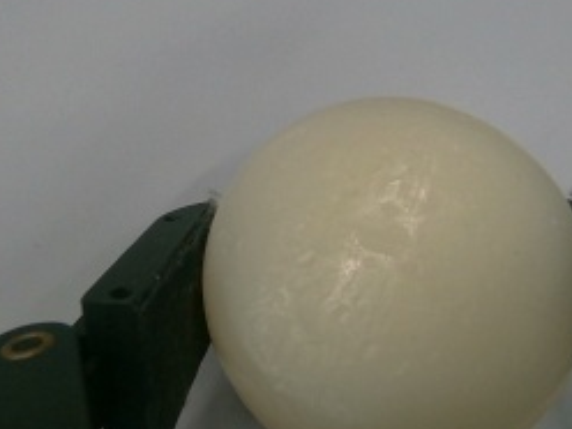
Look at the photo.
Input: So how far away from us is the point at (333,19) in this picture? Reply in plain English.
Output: In camera coordinates, the point at (333,19) has a depth of 14.7 centimetres.
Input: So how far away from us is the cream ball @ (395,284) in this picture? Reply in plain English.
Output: In camera coordinates, the cream ball @ (395,284) has a depth of 6.8 centimetres.
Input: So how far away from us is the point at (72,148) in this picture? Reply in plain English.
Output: In camera coordinates, the point at (72,148) has a depth of 13.2 centimetres.
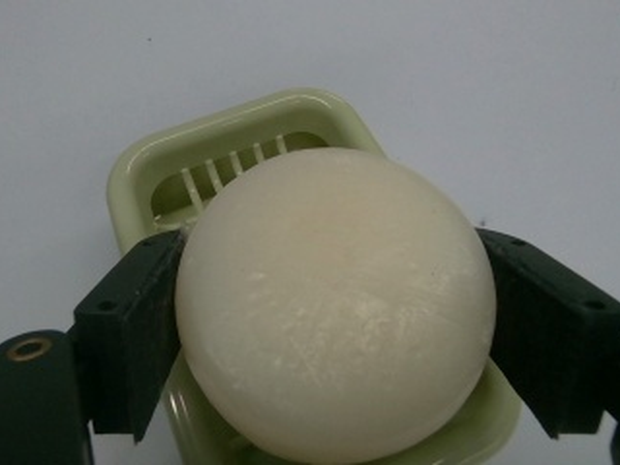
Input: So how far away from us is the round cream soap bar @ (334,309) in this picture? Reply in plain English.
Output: In camera coordinates, the round cream soap bar @ (334,309) has a depth of 7.2 centimetres.
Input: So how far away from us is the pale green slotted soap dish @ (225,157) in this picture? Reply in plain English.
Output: In camera coordinates, the pale green slotted soap dish @ (225,157) has a depth of 14.6 centimetres.
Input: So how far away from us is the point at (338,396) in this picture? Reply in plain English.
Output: In camera coordinates, the point at (338,396) has a depth of 6.8 centimetres.
